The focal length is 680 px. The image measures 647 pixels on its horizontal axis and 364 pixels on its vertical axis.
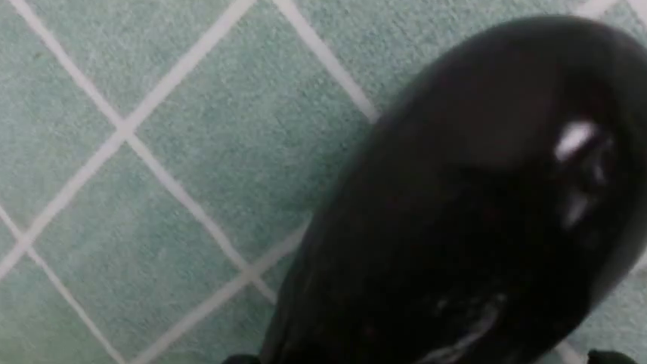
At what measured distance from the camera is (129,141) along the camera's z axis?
15.0cm

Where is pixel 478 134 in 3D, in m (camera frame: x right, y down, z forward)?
(0.019, -0.006, 0.083)

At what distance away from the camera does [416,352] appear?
0.090 meters

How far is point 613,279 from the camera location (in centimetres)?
8.9

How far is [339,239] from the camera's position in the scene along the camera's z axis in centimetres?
9.8

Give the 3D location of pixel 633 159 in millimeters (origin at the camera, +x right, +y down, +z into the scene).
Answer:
(38, -3, 81)

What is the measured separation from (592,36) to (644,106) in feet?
0.036

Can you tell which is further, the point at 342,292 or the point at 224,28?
the point at 224,28

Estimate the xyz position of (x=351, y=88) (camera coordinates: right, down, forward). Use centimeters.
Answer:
(0.5, -1.7, 12.4)

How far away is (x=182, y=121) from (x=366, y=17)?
45mm

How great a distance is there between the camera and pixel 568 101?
80 millimetres

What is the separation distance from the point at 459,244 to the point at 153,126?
0.082 meters

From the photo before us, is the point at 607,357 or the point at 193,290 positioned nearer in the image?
the point at 607,357

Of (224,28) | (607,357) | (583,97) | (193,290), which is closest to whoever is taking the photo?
(583,97)

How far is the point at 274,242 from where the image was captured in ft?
0.469

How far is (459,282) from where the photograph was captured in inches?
3.37

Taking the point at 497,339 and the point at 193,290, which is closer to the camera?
the point at 497,339

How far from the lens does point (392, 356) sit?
0.301 feet

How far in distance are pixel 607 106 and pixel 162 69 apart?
8.9cm

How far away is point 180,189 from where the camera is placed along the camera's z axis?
0.148m

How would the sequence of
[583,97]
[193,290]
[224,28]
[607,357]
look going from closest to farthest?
1. [583,97]
2. [607,357]
3. [224,28]
4. [193,290]
